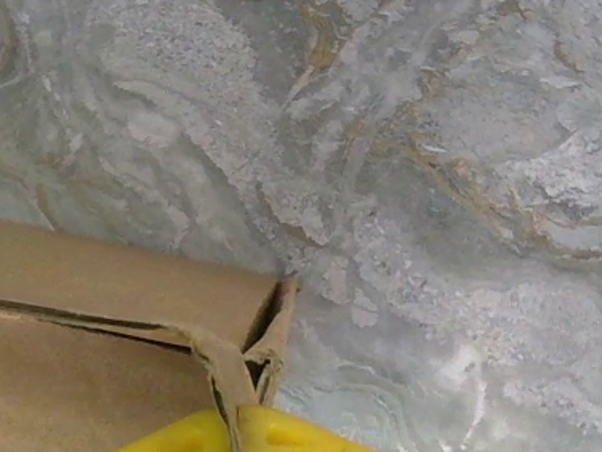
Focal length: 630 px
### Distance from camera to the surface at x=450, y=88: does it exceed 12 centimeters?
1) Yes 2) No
1

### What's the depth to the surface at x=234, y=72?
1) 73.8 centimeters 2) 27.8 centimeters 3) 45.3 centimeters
2

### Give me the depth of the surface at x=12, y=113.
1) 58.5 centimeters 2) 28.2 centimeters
2

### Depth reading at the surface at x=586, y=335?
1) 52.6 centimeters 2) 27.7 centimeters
2

